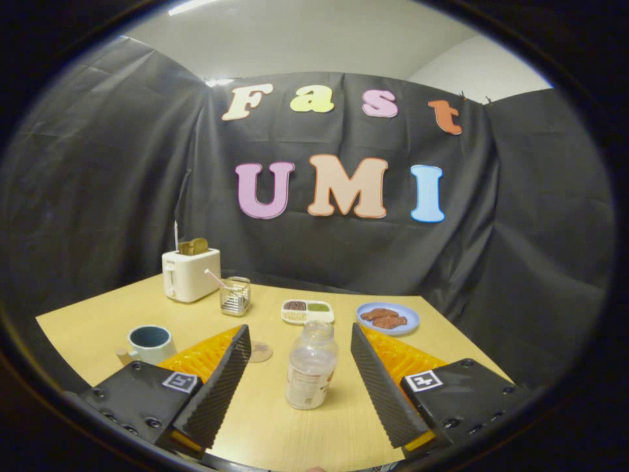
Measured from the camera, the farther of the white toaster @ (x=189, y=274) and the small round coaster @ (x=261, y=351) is the white toaster.
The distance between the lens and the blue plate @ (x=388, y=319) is 22 inches.
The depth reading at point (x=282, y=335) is 18 inches.
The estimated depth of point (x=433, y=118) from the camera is 34 inches.
